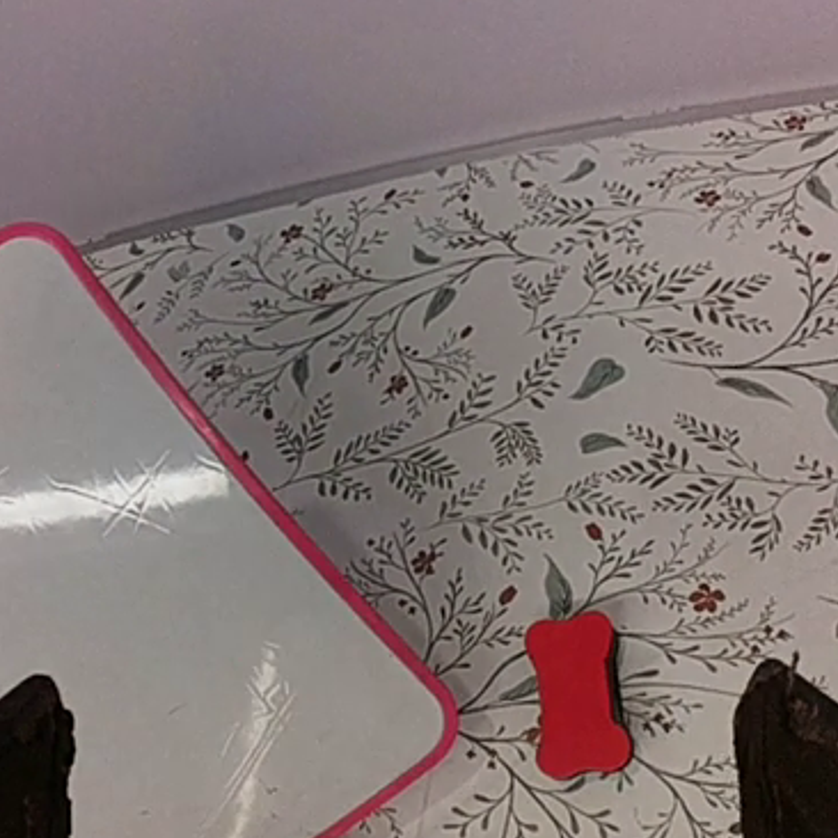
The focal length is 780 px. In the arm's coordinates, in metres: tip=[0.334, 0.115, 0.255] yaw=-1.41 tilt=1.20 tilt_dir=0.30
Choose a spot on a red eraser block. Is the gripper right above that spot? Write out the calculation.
Red eraser block: pixel (584, 740)
Spot straight below the gripper: (618, 828)
Error right in the image ≈ -0.008 m
Error up in the image ≈ 0.038 m
Image right, in the arm's axes = (cos(yaw), sin(yaw)) = (cos(-1.41), sin(-1.41)) = (0.160, -0.987)
Image up, in the arm's axes = (-sin(yaw), cos(yaw)) = (0.987, 0.160)
Move = error right * image right + error up * image up = -0.008 * (0.160, -0.987) + 0.038 * (0.987, 0.160) = (0.036, 0.014) m
New position = tip + move = (0.334, 0.115) + (0.036, 0.014) = (0.370, 0.129) m
Length of the move = sqrt(0.036^2 + 0.014^2) = 0.039 m
Lined up (within 0.02 m)? 0.039 >= 0.02, so no
